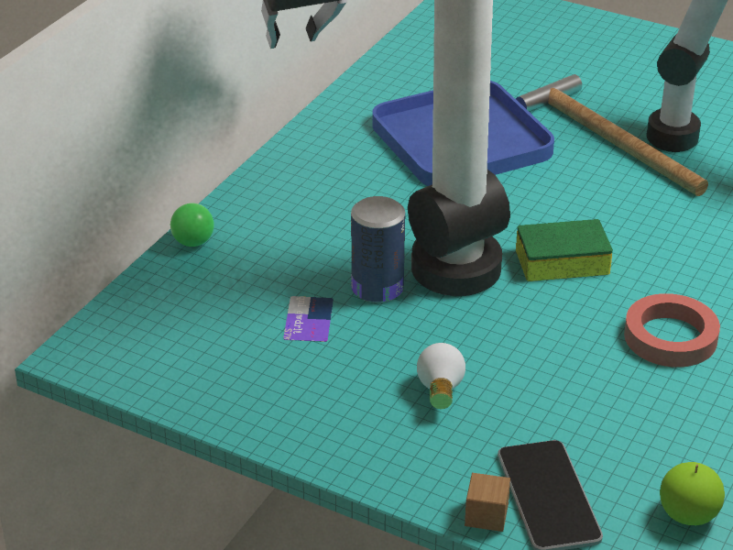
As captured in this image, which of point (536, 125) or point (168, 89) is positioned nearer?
point (168, 89)

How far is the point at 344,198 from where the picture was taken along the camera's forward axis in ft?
7.150

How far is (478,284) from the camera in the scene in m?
1.997

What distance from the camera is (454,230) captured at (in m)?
1.941

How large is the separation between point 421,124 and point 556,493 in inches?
30.38

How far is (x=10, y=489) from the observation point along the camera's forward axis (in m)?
2.074

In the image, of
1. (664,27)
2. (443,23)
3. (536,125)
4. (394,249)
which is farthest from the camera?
(664,27)

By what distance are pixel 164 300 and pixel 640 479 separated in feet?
2.091

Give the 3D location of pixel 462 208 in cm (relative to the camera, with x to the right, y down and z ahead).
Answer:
(11.7, -8.1, 194.6)

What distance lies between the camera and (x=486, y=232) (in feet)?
6.491

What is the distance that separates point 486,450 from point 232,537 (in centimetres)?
105.7

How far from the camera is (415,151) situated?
7.443 feet

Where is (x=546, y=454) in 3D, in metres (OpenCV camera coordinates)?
(0.199, 0.198, 1.765)

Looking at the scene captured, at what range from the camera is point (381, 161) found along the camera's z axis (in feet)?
7.391

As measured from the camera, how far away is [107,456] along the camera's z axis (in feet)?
7.465

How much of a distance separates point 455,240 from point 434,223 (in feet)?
0.112

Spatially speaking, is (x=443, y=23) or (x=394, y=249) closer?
(x=443, y=23)
